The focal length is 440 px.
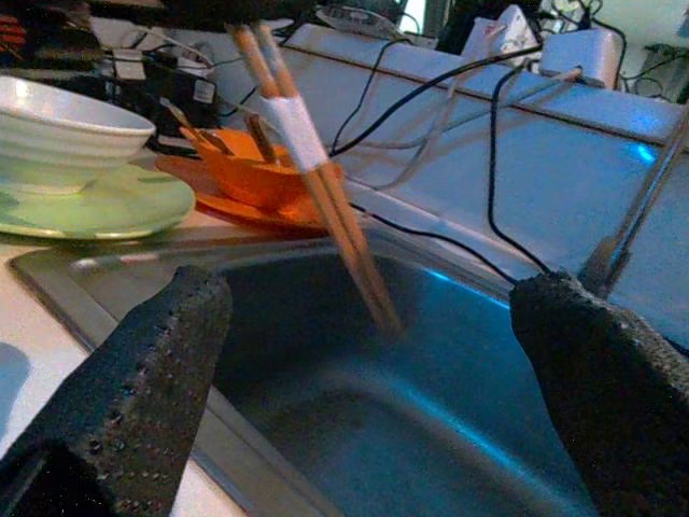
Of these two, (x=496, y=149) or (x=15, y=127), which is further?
(x=496, y=149)

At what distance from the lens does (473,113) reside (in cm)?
52.8

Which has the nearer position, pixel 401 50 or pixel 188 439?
pixel 188 439

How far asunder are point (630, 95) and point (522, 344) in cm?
45.9

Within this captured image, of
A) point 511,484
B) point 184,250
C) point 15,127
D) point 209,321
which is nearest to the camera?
point 209,321

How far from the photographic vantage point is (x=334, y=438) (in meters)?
0.442

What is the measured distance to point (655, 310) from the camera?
0.461m

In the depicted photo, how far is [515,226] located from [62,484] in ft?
1.755

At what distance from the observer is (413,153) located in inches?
23.07

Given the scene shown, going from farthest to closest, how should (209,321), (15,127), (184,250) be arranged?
(184,250), (15,127), (209,321)

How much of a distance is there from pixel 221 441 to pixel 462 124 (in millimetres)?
479

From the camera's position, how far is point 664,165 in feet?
1.322

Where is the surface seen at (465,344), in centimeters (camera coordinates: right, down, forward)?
(13.5, 9.7, 48.1)

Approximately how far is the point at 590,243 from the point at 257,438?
44.1cm

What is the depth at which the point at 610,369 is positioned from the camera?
0.071 metres

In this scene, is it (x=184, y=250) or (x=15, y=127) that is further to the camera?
(x=184, y=250)

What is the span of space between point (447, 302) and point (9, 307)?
39.5 cm

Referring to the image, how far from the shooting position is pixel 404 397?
1.660 ft

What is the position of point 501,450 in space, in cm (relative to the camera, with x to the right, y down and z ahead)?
(16.8, 20.6, 46.0)

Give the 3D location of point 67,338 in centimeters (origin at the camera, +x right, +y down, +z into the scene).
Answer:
(-12.8, 3.8, 19.9)

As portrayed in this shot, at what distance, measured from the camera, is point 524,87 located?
479mm

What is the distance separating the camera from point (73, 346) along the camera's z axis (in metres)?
0.195

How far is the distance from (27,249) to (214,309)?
0.753ft
